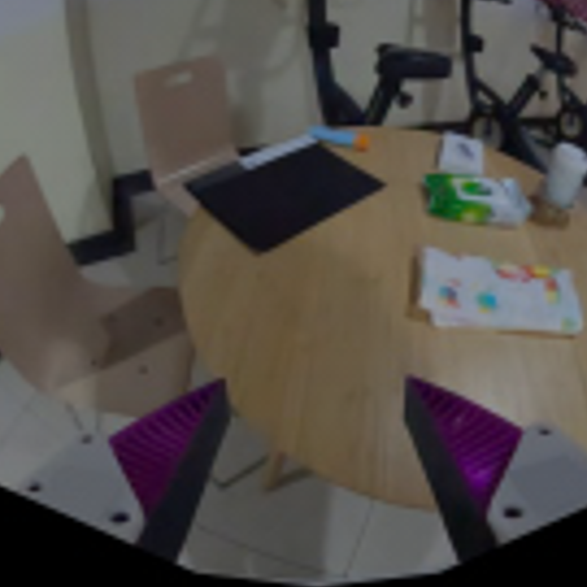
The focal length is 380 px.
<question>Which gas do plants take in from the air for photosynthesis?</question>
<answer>Carbon dioxide</answer>
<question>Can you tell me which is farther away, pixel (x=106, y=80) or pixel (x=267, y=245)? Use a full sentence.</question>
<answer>Between pixel (x=106, y=80) and pixel (x=267, y=245), the more distant from the lens is pixel (x=106, y=80).</answer>
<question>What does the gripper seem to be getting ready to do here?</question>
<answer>Possibly pick up or tidy items on the table</answer>
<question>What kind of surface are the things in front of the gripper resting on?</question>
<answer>A round, light wooden table</answer>
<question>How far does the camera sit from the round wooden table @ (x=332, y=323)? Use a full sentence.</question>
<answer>Along the camera's viewing axis, the round wooden table @ (x=332, y=323) is 501 mm out.</answer>
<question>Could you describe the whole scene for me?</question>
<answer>A two-fingered gripper with purple ridged pads reaches toward a round wooden table holding a black sheet, a green and white packet, a white packet with colorful patterns and a few other small items. Two light-colored chairs stand to the left on a tiled floor. Exercise bikes are lined up near the wall in the background.</answer>
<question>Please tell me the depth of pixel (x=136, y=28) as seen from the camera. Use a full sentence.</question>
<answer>The distance from the camera to pixel (x=136, y=28) is 1445 mm.</answer>
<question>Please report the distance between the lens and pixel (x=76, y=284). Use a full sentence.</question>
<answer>The camera is separated from pixel (x=76, y=284) by 935 mm.</answer>
